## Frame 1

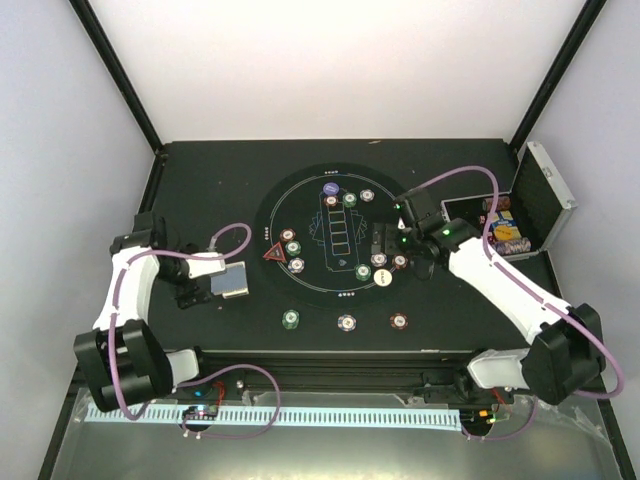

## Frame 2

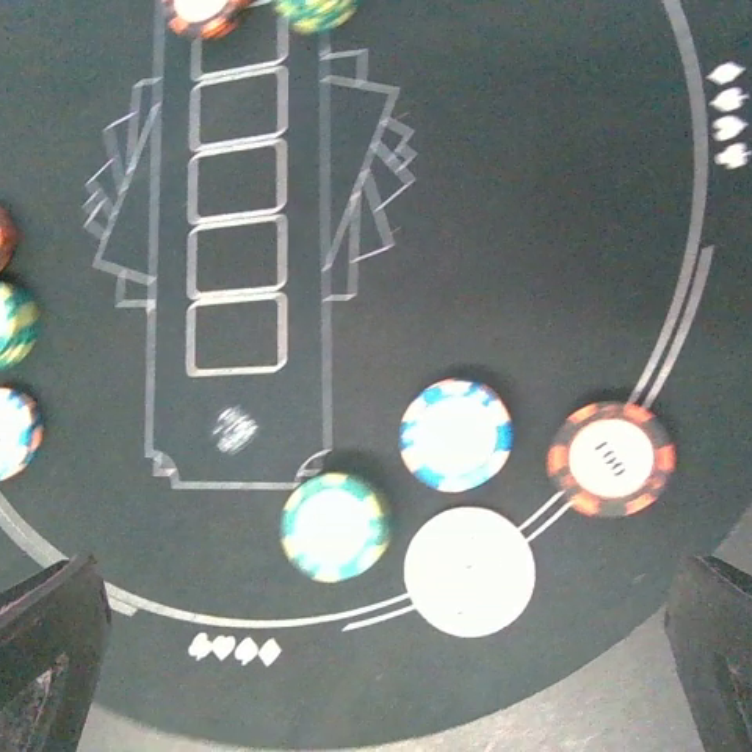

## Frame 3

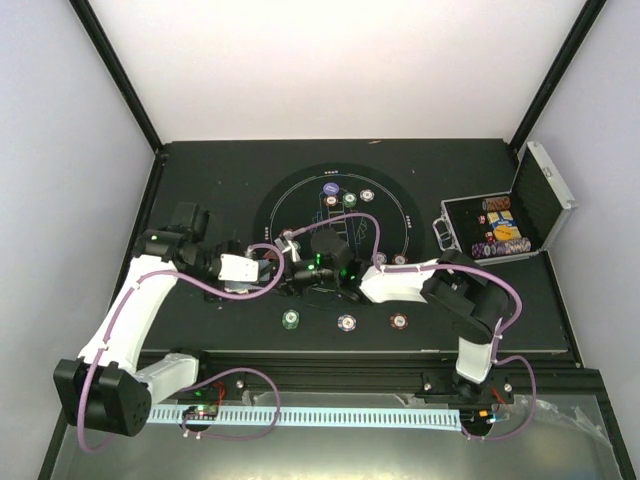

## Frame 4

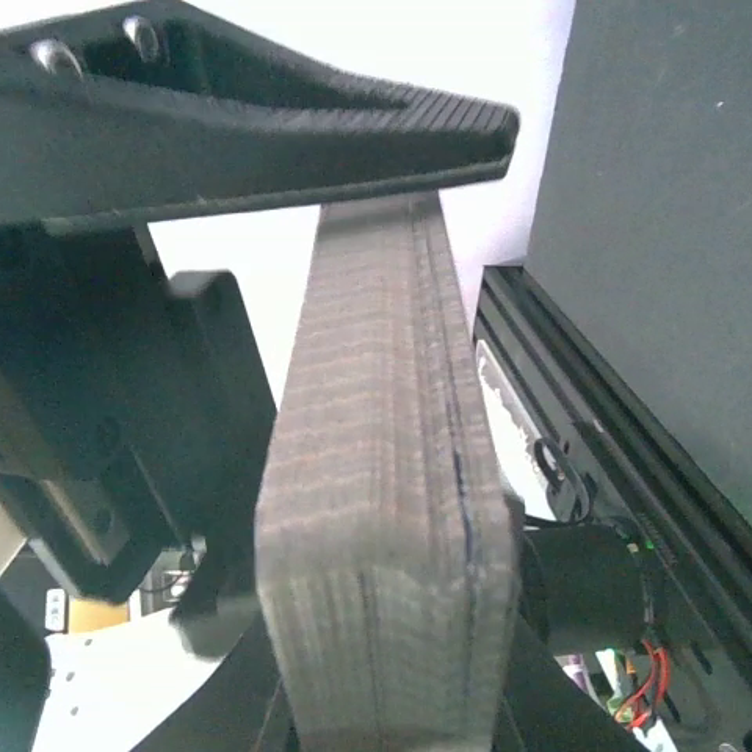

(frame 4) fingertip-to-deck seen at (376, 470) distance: 2.2 inches
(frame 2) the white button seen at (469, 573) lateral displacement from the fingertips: Right 1.3 inches
